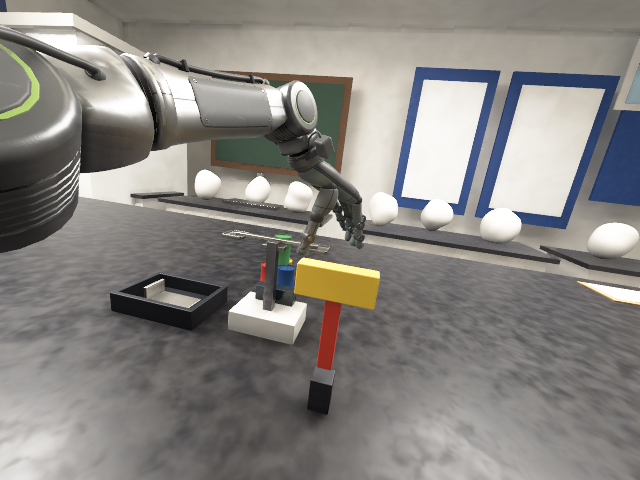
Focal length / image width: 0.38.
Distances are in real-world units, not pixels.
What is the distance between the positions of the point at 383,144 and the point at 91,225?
366.0 centimetres

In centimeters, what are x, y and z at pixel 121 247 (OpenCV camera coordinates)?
(-80.1, 3.0, 104.6)

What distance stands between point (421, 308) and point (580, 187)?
392.2 centimetres

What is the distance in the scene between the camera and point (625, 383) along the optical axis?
0.591 metres

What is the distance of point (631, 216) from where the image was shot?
3505mm

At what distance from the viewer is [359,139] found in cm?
400.2

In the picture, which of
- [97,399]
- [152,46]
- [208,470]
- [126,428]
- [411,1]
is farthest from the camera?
[152,46]

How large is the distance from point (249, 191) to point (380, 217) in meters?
1.481

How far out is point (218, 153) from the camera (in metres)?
4.156

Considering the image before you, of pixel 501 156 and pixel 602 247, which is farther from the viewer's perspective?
pixel 501 156

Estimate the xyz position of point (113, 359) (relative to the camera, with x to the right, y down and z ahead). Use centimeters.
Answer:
(-38.6, 22.3, 48.5)

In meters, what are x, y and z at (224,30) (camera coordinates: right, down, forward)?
(-1.496, -3.281, 4.060)

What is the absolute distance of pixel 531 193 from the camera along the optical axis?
3.364 m

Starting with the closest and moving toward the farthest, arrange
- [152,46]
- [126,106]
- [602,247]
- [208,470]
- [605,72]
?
[126,106], [208,470], [602,247], [605,72], [152,46]

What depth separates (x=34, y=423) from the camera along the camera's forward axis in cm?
35.9

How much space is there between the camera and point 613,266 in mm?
2109

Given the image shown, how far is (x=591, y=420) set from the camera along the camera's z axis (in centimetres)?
47.7

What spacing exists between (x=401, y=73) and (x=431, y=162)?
1376 mm

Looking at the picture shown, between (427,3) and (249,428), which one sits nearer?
(249,428)

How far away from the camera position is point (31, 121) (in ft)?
0.422

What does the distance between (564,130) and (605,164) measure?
65.4cm

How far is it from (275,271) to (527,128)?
4025mm

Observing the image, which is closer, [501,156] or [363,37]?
[501,156]
